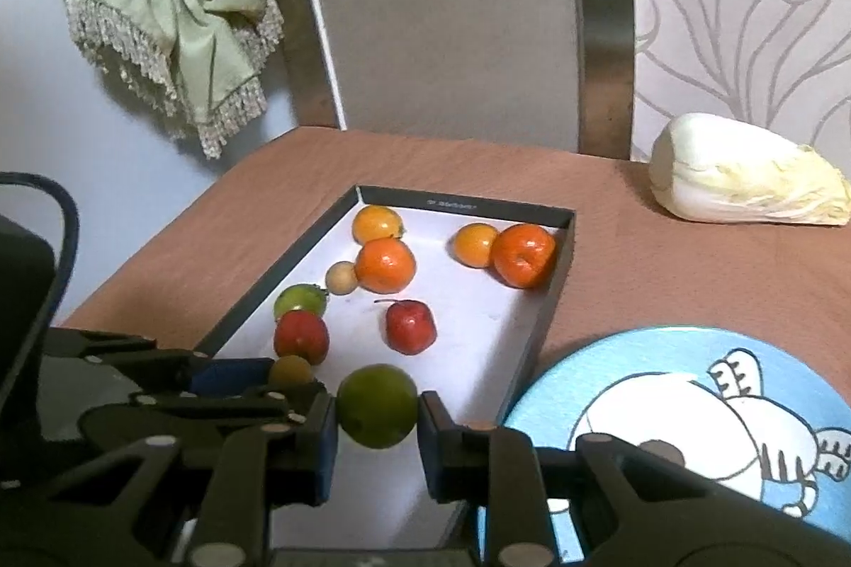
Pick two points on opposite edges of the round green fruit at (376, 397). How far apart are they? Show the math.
Real size ≈ 2.4 cm
Edge pixels: (376, 364), (376, 449)
Size in the image = 449 − 364 = 85 px
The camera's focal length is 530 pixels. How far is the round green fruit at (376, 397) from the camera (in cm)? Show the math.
Distance = focal length × real size / size in the image = 530 × 2.4 / 85 = 15.0 cm
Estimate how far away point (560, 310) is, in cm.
32.0
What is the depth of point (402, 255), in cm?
33.9
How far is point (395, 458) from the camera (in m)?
0.26
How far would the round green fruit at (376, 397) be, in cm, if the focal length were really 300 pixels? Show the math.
Distance = focal length × real size / size in the image = 300 × 2.4 / 85 = 8.5 cm
